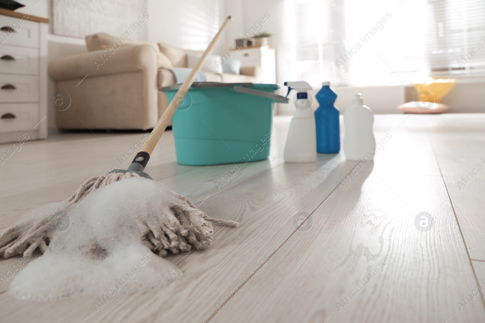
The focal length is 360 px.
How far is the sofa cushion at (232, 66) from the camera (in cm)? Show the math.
Edge pixels: (221, 65), (240, 65)
Real span ≈ 19.5 cm
Apparent span = 240 - 221 = 19 px
Depth = focal length × real span / apparent span = 360 × 19.5 / 19 = 369.5 cm
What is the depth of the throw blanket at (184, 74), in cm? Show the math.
Edge pixels: (169, 68), (206, 80)
Real span ≈ 29.2 cm
Apparent span = √((206 - 169)² + (80 - 68)²) = 39 px
Depth = focal length × real span / apparent span = 360 × 29.2 / 39 = 269.5 cm
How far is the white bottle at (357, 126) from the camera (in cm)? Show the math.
Edge pixels: (360, 93), (359, 160)
Real span ≈ 21.2 cm
Apparent span = √((360 - 359)² + (160 - 93)²) = 67 px
Depth = focal length × real span / apparent span = 360 × 21.2 / 67 = 113.9 cm
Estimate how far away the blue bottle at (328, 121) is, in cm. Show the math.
Edge pixels: (326, 81), (328, 153)
Real span ≈ 25.7 cm
Apparent span = √((328 - 326)² + (153 - 81)²) = 72 px
Depth = focal length × real span / apparent span = 360 × 25.7 / 72 = 128.5 cm
